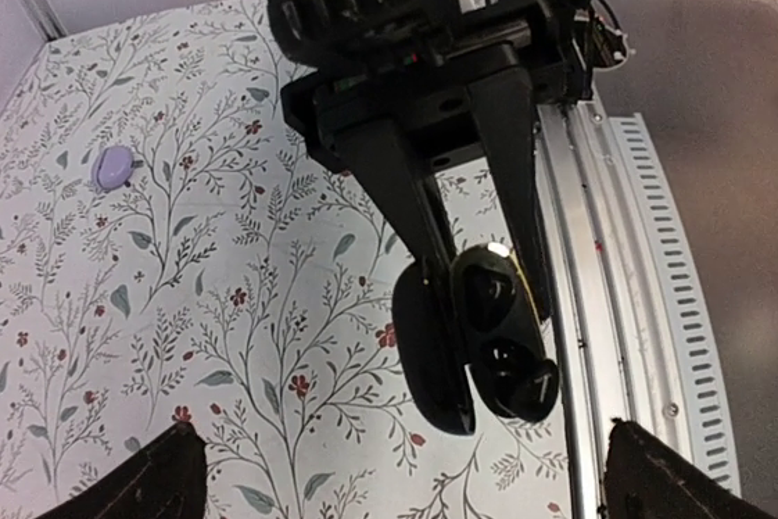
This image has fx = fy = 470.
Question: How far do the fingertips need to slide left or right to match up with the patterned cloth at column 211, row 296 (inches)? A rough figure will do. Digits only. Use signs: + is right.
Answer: -6

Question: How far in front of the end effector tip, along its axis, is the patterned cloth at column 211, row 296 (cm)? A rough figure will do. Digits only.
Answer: 23

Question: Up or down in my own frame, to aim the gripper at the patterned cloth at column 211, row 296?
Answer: down

